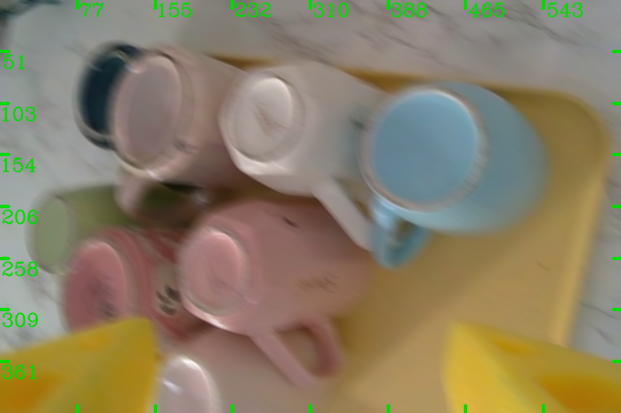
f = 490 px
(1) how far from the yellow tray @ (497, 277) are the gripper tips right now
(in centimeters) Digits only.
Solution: 23.0
